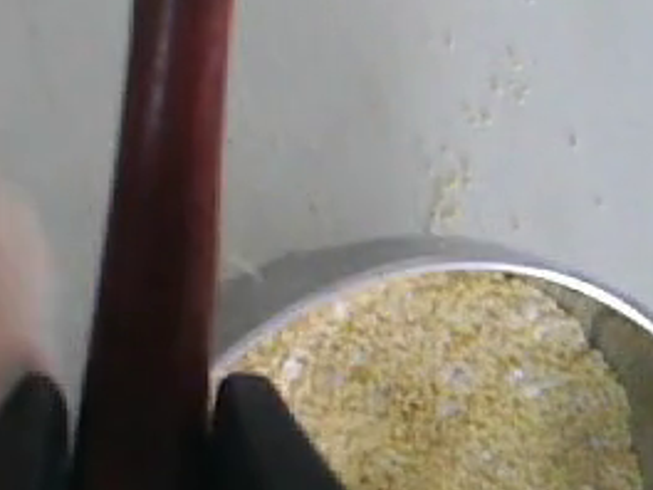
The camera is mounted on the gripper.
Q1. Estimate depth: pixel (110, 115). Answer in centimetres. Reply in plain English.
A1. Measured from the camera, pixel (110, 115) is 23.7cm away.

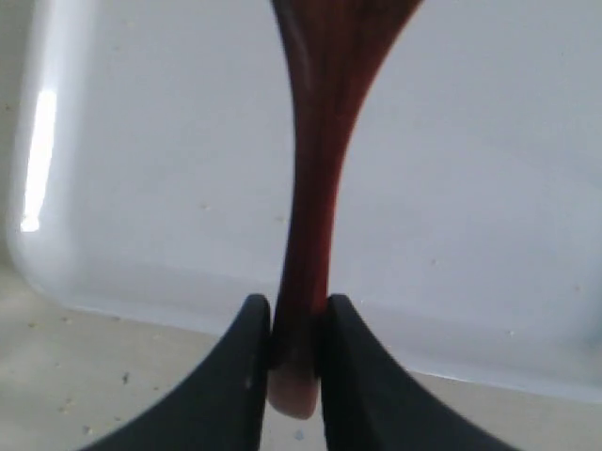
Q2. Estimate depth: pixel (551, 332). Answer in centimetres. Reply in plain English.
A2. Measured from the camera, pixel (551, 332) is 18.3cm away.

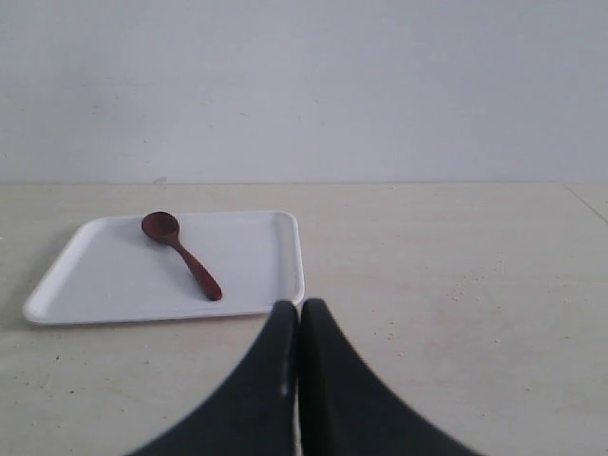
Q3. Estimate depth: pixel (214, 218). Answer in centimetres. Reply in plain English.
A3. Measured from the camera, pixel (214, 218) is 59.2cm away.

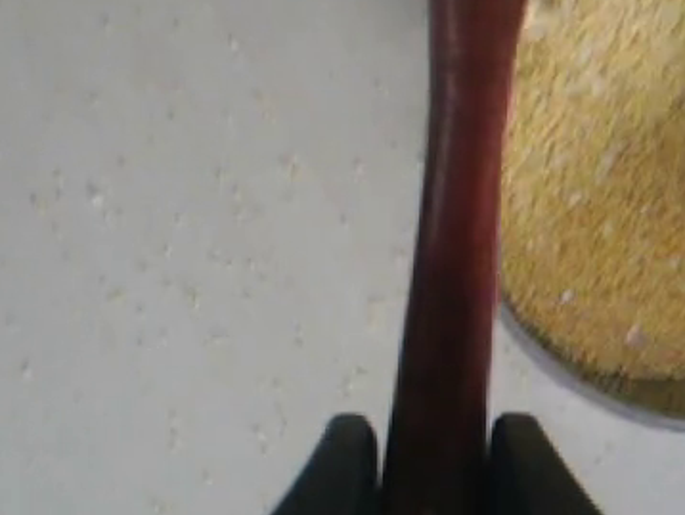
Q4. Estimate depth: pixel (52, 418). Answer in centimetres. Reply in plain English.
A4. Measured from the camera, pixel (52, 418) is 28.2cm away.

